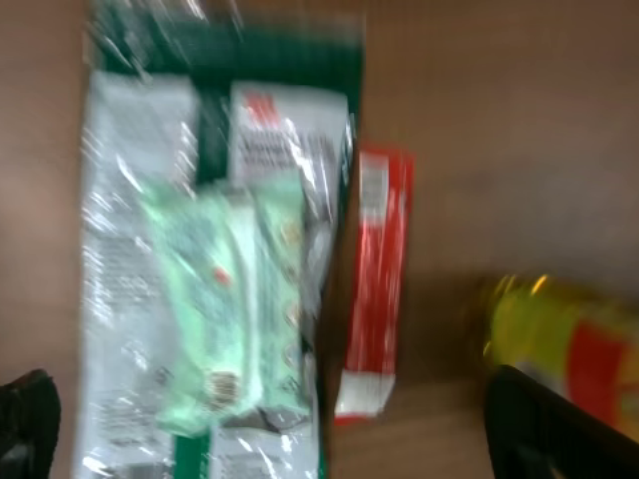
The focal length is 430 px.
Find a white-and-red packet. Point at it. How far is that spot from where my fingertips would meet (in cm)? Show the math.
Where the fingertips would meet: at (278, 393), depth ≈ 9.5 cm
White-and-red packet: at (385, 165), depth ≈ 23.6 cm
Forward = object depth - fingertip depth = 23.6 - 9.5 = 14.1 cm
Right of the fingertips ≈ 5.7 cm
Down from the fingertips ≈ -7.5 cm
Total distance = √(forward² + right² + down²) = √(14.1² + 5.7² + (-7.5)²) = 17.0 cm
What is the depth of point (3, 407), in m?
0.072
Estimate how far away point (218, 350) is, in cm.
19.6
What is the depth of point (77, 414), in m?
0.234
